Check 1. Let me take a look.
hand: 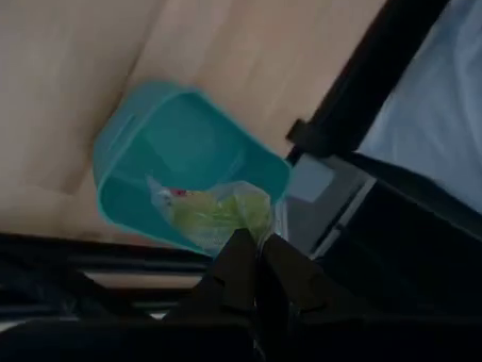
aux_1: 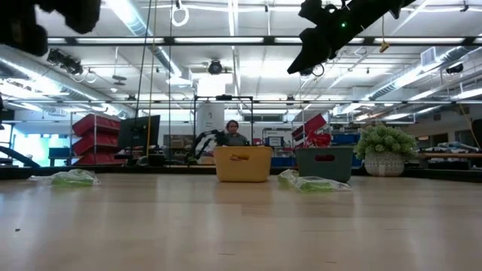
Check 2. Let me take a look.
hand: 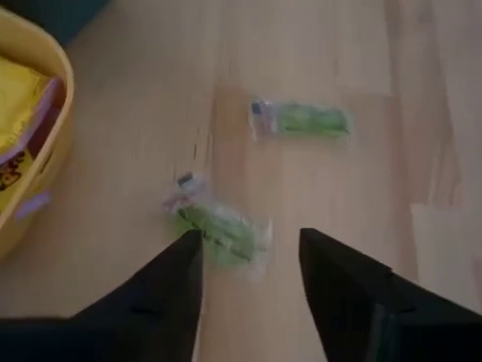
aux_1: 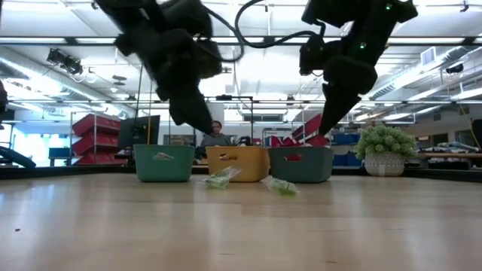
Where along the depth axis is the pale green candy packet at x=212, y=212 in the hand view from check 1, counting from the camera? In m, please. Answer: Roughly 0.117 meters
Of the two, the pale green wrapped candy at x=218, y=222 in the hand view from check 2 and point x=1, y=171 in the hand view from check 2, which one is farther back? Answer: The pale green wrapped candy at x=218, y=222 in the hand view from check 2
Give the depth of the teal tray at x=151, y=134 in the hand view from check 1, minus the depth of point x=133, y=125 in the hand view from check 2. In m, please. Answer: 0.078 meters
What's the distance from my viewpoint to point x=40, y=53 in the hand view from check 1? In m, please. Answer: Roughly 0.200 meters
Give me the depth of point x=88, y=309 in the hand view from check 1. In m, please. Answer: Roughly 0.234 meters
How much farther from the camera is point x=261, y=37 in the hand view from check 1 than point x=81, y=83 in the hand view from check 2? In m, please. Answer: 0.097 meters
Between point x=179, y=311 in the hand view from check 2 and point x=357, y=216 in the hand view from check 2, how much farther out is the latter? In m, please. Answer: Roughly 0.152 meters
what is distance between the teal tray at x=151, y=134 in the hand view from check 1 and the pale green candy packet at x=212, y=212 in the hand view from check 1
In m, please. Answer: Roughly 0.172 meters
